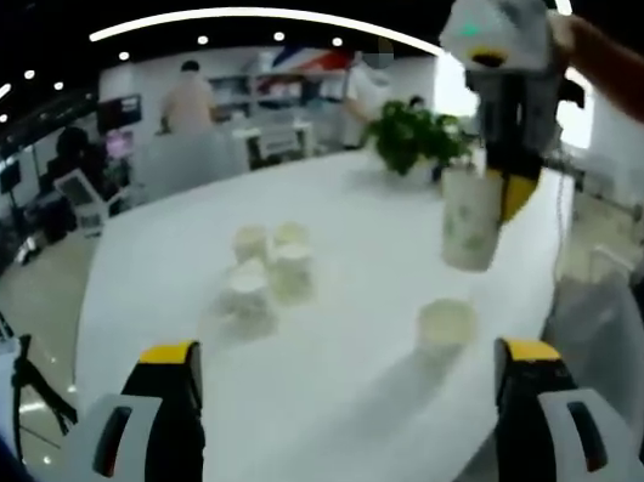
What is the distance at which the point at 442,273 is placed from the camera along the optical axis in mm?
453

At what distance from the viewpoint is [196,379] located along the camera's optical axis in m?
0.09

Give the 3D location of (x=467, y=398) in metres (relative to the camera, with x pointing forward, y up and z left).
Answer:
(0.236, -0.195, -0.172)

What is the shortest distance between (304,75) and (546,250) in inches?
230.51

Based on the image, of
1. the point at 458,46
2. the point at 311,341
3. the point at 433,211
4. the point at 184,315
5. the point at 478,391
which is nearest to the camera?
the point at 458,46

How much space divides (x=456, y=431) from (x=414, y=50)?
22.841ft

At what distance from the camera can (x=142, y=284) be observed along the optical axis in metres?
0.46

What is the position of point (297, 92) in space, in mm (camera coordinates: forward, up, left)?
(4996, 3224, 593)

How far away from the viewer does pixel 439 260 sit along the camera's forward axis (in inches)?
19.30

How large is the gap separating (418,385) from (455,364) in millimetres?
61

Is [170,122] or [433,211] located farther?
[170,122]

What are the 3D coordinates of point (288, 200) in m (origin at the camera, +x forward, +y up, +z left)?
(0.808, 0.126, 0.106)

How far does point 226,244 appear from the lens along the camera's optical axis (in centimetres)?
59.0

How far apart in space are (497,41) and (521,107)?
0.239ft

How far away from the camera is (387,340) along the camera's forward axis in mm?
338

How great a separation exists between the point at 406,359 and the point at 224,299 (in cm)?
31.2

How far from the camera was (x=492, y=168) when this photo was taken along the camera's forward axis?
7.04 inches

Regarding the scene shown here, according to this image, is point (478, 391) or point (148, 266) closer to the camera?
point (478, 391)

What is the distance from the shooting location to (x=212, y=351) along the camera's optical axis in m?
0.33

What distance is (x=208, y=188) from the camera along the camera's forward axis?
3.267 feet

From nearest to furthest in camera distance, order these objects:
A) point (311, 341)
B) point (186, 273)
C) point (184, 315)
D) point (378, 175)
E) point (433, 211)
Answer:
point (311, 341) < point (184, 315) < point (186, 273) < point (433, 211) < point (378, 175)

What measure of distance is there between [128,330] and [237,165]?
36.58 inches

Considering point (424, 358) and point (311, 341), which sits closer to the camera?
point (424, 358)
